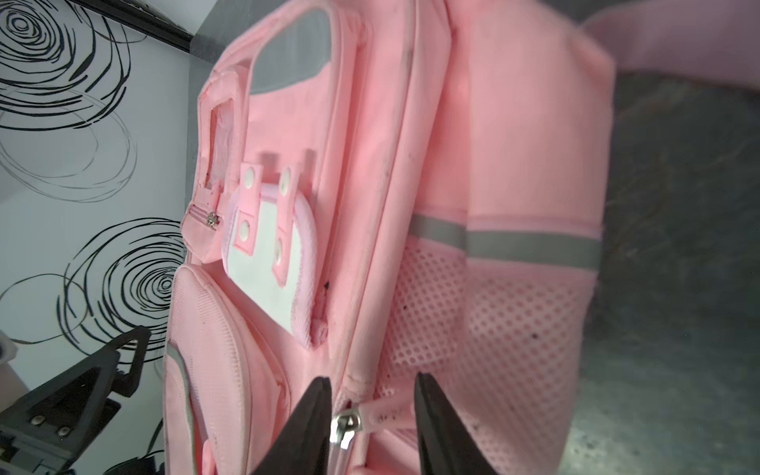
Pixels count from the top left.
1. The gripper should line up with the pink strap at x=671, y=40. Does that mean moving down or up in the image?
Up.
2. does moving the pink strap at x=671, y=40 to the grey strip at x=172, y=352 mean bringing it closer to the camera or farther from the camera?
Farther.
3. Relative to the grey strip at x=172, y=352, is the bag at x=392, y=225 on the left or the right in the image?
Right.
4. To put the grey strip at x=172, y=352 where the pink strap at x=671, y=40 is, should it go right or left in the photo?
Right.
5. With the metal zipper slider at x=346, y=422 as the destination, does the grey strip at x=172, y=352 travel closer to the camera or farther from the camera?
Closer.
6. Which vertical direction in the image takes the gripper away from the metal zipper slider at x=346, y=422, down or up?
Up.
